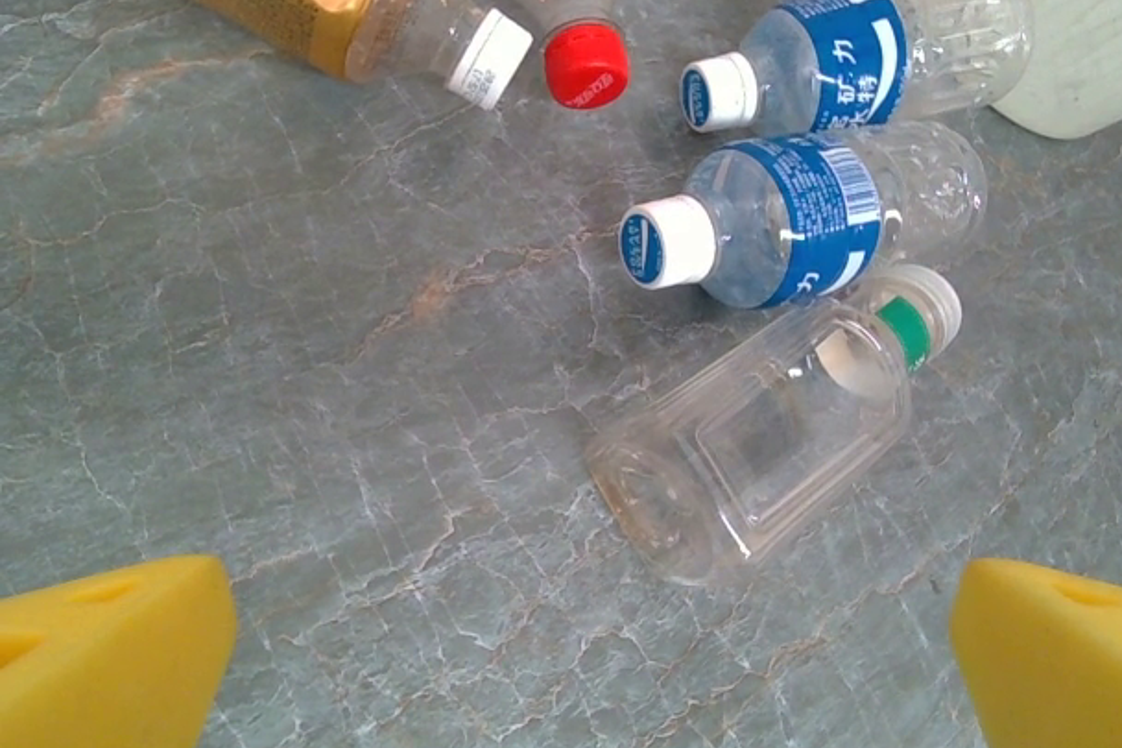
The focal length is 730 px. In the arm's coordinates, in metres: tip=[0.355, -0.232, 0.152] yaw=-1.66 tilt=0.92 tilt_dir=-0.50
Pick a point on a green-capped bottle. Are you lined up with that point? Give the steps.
Green-capped bottle: pixel (766, 433)
Where the gripper would land if it went straight down: (372, 599)
Error right in the image ≈ 0.101 m
Error up in the image ≈ 0.047 m
Image right, in the arm's axes = (cos(yaw), sin(yaw)) = (cos(-1.66), sin(-1.66)) = (-0.089, -0.996)
Image up, in the arm's axes = (-sin(yaw), cos(yaw)) = (0.996, -0.089)
Move = error right × image right + error up × image up = 0.101 × (-0.089, -0.996) + 0.047 × (0.996, -0.089) = (0.038, -0.105) m
Goal = tip + move = (0.355, -0.232) + (0.038, -0.105) = (0.393, -0.337) m
Length of the move = √(0.038² + (-0.105)²) = 0.112 m
Lined up (within 0.02 m)? 0.112 ≥ 0.02, so no
